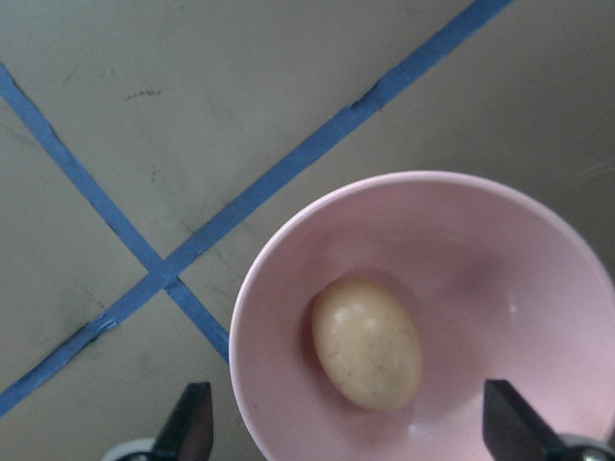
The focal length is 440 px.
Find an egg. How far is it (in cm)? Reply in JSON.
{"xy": [363, 331], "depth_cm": 17.6}
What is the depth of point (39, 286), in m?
0.23
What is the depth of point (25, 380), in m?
0.24
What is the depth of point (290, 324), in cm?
19.6
